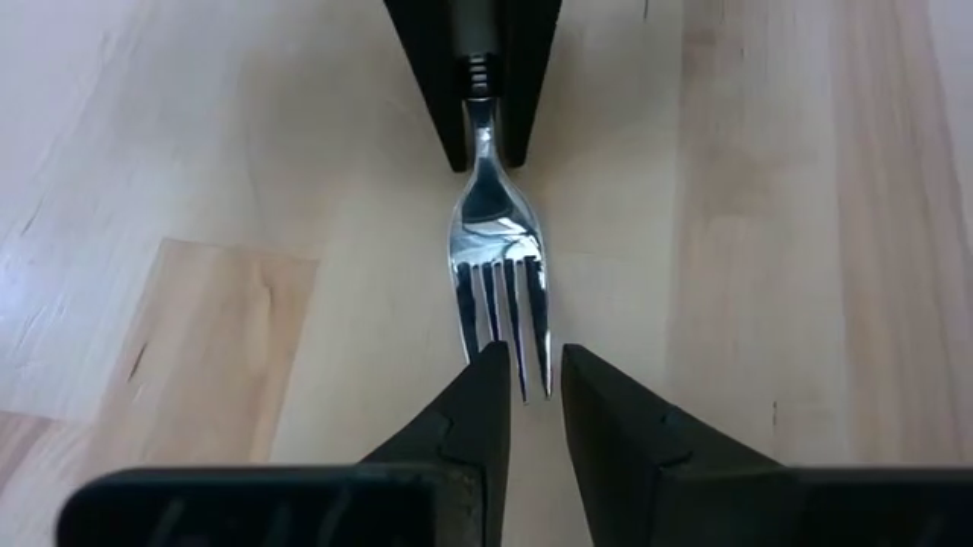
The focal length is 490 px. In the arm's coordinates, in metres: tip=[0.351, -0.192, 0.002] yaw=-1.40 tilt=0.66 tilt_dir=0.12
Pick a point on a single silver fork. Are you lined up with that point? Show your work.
Single silver fork: at (493, 243)
Where the gripper would land if it went straight down: (532, 368)
Gap right in the image ≈ -0.009 m
Gap up in the image ≈ 0.029 m
Image right, in the arm's axes = (cos(yaw), sin(yaw)) = (cos(-1.40), sin(-1.40)) = (0.170, -0.985)
Image up, in the arm's axes = (-sin(yaw), cos(yaw)) = (0.985, 0.170)
Move = gap right * image right + gap up * image up = -0.009 * (0.170, -0.985) + 0.029 * (0.985, 0.170) = (0.027, 0.014) m
Goal = tip + move = (0.351, -0.192) + (0.027, 0.014) = (0.378, -0.178) m
Distance to move = sqrt(0.027^2 + 0.014^2) = 0.030 m
Lined up (within 0.02 m)? 0.030 >= 0.02, so no
